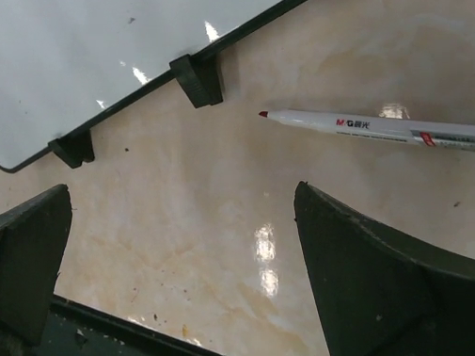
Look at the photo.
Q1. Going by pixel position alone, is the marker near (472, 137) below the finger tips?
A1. no

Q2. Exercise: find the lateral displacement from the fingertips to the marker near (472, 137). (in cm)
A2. right by 12 cm

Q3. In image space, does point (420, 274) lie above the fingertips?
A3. no

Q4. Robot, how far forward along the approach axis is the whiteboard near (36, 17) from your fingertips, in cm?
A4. 13 cm

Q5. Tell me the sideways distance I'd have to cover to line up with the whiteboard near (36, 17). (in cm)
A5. left by 10 cm

